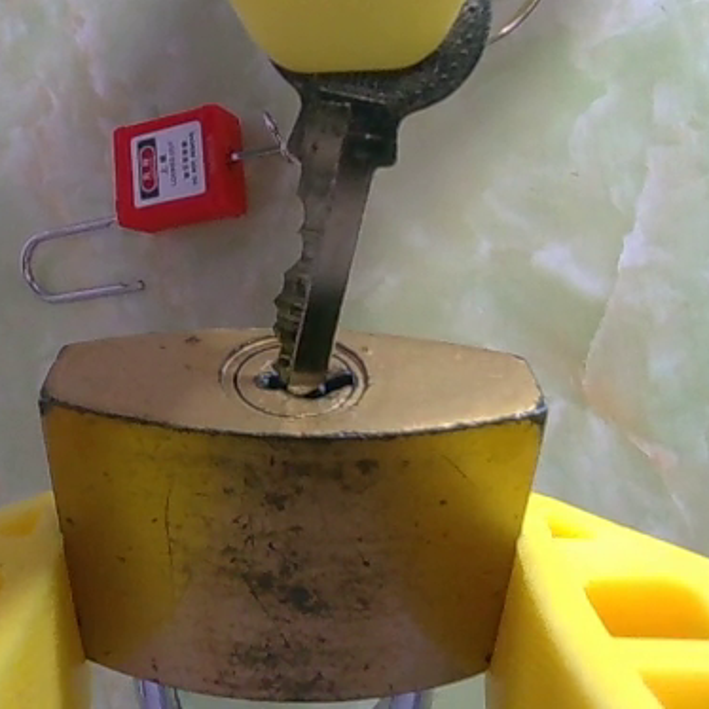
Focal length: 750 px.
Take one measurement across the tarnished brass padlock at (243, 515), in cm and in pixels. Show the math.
Real span ~ 4.6 cm
Endpoints: (59, 515), (522, 515)
Span in pixels = 522 - 59 = 463 px
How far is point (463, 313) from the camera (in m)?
0.24
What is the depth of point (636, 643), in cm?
6.0
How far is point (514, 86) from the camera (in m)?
0.25
